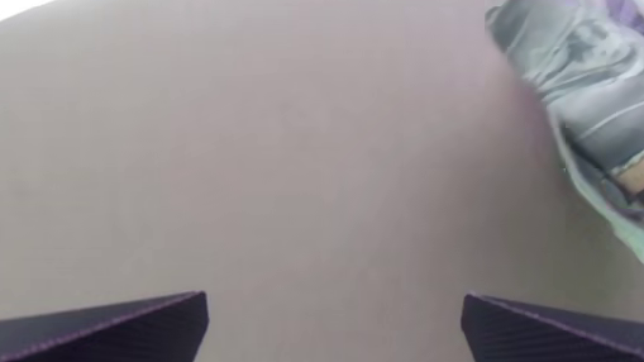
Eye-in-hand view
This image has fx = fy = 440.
For my depth test, please say which of point 401,246 and point 456,70 is the farther object.
point 456,70
What is the distance between the camera and point 310,304 (cm)? Digits only.
29.0
please estimate depth for point 152,282
(Unit: cm) Digits only.
25.9
what is distance of point 28,186 to the camera
(Unit: cm) Digits only.
24.5
Distance of point 214,153 from camera < 50 centimetres? Reply YES or NO.
YES
